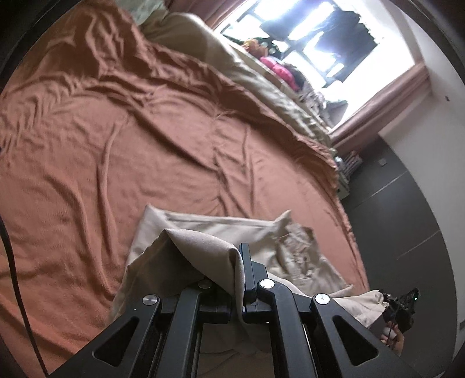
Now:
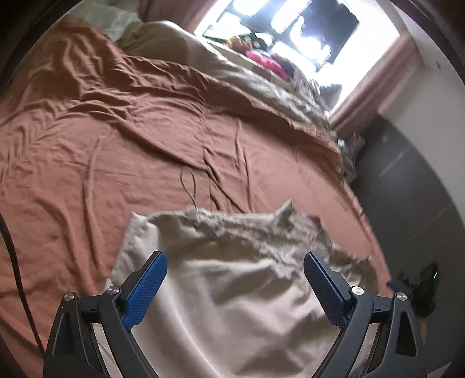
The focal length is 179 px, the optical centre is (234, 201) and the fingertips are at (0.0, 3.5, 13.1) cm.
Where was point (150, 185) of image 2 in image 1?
[164, 179]
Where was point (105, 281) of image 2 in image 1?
[118, 270]
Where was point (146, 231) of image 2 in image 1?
[162, 224]
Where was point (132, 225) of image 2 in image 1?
[147, 217]
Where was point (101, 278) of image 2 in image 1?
[114, 266]
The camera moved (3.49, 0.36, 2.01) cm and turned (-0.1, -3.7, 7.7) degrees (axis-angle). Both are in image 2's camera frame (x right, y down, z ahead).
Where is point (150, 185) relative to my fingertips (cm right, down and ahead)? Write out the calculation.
Same point in image 1: (164, 179)
Lens distortion: too large to triangulate
Depth ≈ 27.1 cm
Right of the camera ≈ -13.9 cm
Down from the camera ≈ -2.6 cm
Offset = (right, down, depth) - fingertips = (-13.9, -2.6, 27.1) - (0.0, 3.5, 13.1) = (-13.9, -6.1, 14.0) cm
Between the fingers? no
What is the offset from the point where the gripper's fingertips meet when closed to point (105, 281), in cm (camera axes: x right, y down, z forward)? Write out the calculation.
Same point in image 1: (118, 270)
Lens distortion: too large to triangulate
Depth ≈ 15.0 cm
Right of the camera ≈ -14.8 cm
Down from the camera ≈ 9.2 cm
Offset = (right, down, depth) - fingertips = (-14.8, 9.2, 15.0) - (0.0, 3.5, 13.1) = (-14.8, 5.7, 1.9) cm
Between the fingers? no
